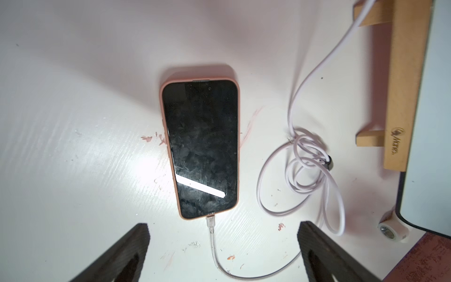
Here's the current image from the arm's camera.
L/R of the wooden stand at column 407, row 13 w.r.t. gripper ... right
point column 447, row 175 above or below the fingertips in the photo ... above
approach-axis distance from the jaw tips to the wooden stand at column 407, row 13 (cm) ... 10.0
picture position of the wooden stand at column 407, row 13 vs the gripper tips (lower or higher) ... higher
